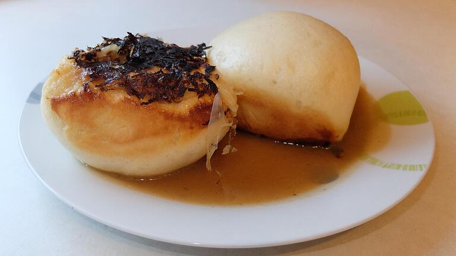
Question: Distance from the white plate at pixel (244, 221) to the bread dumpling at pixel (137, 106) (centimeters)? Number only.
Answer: 9.0

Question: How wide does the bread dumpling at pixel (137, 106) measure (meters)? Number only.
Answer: 0.113

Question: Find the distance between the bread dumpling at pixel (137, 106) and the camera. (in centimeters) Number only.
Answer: 35.6

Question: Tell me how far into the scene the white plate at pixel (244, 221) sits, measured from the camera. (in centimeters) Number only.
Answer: 33.3

